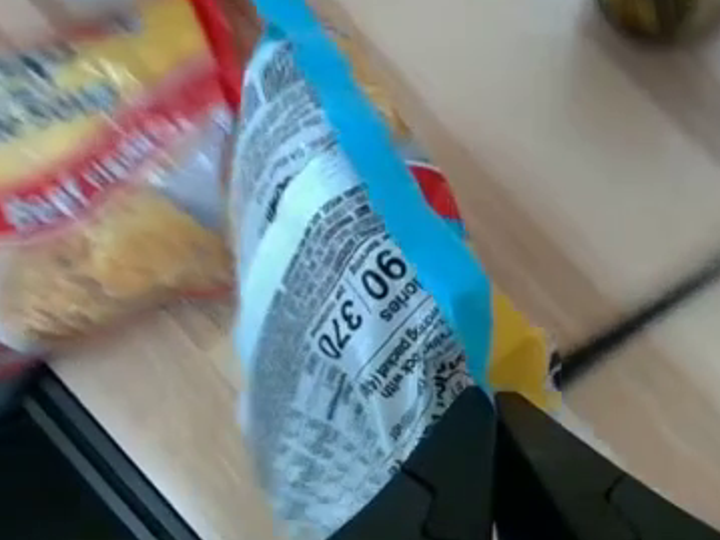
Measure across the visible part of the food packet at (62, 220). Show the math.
Actual size ≈ 9.4 cm
Endpoints: (12, 53), (95, 329)
Size in the image = √((95 − 12)² + (329 − 53)²) = 288 px
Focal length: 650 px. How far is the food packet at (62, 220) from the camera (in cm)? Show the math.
Depth = focal length × actual size / size in the image = 650 × 9.4 / 288 = 21.2 cm
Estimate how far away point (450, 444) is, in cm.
8.1
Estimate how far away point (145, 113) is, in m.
0.209
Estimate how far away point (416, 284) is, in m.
0.111
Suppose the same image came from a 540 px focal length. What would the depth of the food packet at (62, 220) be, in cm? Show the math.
Depth = focal length × actual size / size in the image = 540 × 9.4 / 288 = 17.6 cm
